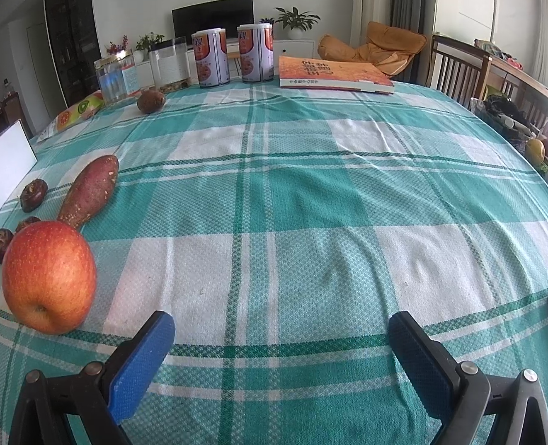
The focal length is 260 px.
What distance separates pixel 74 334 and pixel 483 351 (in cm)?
24.4

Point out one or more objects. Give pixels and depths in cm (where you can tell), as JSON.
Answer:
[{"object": "apple", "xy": [48, 276]}, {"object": "orange book", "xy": [331, 73], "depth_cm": 39.2}]

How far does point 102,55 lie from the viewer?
6.529ft

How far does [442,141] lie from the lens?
258 mm

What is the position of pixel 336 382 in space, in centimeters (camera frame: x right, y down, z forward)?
(2.8, 7.3, 9.7)

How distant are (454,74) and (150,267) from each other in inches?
87.23

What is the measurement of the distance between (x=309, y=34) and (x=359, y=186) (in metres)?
2.77

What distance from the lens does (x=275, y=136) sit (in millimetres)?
257

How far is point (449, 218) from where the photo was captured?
0.17 m

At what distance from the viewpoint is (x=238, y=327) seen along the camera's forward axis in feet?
0.40

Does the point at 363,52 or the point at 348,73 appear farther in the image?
the point at 363,52

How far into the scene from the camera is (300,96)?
13.93 inches

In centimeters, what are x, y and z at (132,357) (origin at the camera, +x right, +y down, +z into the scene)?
(-4.8, 4.4, 6.7)

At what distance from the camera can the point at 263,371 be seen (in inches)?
4.10

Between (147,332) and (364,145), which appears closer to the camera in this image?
(147,332)

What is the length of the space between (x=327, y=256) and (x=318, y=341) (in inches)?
2.09

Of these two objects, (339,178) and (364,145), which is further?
(364,145)

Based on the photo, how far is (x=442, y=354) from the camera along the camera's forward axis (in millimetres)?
64
